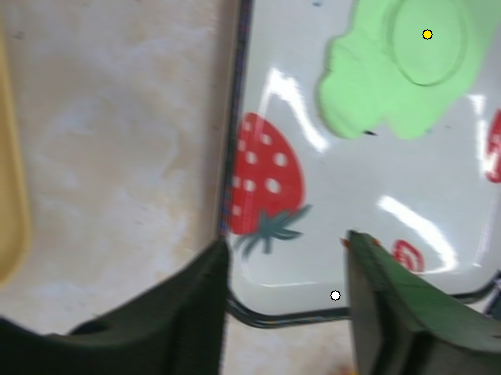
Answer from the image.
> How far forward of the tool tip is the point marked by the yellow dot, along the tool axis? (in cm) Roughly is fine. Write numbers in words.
Twenty centimetres
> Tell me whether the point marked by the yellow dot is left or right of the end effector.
Right
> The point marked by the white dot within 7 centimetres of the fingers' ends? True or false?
False
